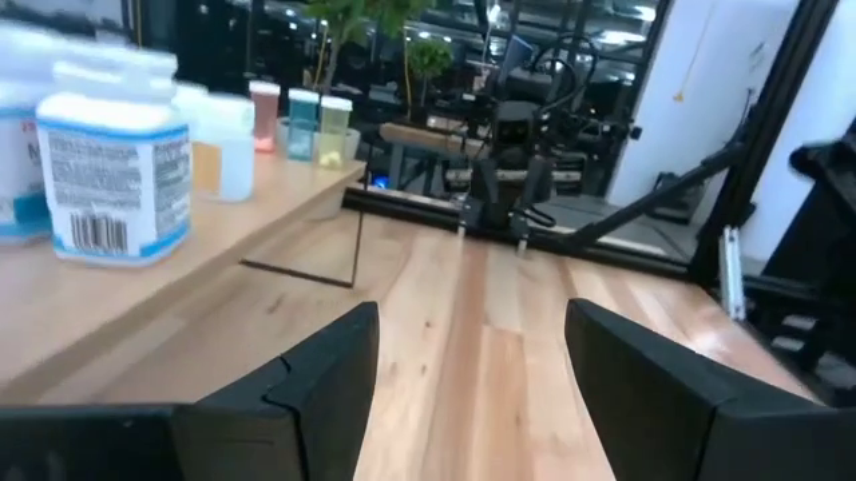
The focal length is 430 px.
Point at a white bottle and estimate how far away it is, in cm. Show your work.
Position in the image: (114, 142)
Edge pixels: (103, 58), (130, 265)
Apparent span = √((130 - 103)² + (265 - 58)²) = 209 px
True span ≈ 7.6 cm
Distance from the camera = focal length · true span / apparent span = 430 · 7.6 / 209 = 15.6 cm
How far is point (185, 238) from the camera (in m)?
0.21
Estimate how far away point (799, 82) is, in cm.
61.9
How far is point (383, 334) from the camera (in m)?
0.42
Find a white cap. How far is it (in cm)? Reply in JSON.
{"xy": [331, 102], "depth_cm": 38.3}
